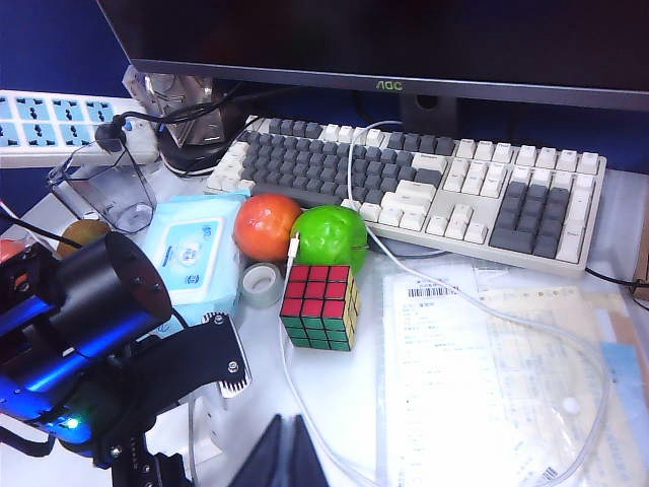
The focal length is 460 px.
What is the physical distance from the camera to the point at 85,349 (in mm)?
249

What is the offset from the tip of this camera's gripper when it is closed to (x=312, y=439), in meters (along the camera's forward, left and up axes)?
(0.288, 0.006, -0.127)

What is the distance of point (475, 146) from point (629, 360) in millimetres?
257

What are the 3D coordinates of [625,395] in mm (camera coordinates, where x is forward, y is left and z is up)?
(352, -225, -117)

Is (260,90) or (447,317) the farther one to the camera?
(260,90)

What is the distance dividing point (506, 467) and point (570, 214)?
23.2 cm

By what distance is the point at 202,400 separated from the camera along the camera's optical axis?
42.8 cm

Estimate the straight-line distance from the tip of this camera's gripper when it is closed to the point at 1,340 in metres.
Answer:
0.210

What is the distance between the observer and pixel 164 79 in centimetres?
58.6

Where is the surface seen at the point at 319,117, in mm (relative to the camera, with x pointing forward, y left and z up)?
(662, 15, 179)

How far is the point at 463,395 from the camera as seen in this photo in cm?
37.7

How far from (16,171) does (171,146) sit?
0.733 feet

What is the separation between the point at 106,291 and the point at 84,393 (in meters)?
0.068

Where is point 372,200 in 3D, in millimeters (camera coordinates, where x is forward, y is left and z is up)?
(505, -46, 46)

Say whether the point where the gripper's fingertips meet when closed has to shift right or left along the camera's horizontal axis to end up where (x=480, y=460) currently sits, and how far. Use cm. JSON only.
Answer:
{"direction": "right", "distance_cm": 11.9}

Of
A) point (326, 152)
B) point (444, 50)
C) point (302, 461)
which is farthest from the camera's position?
point (326, 152)

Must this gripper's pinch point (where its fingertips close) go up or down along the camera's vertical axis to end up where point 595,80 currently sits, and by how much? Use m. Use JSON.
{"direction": "up", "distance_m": 0.152}

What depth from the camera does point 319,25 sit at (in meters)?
0.388

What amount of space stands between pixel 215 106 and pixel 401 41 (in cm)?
29.3

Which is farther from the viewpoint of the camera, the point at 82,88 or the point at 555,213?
the point at 82,88

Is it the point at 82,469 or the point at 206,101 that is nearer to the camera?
the point at 82,469

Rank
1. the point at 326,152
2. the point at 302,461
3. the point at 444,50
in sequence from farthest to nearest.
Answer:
the point at 326,152 > the point at 444,50 > the point at 302,461

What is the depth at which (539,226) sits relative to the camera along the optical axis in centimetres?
43.7

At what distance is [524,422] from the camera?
35.3cm

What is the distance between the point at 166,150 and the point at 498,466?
22.43 inches

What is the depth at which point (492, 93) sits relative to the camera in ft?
1.214

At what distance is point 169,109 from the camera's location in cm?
61.7
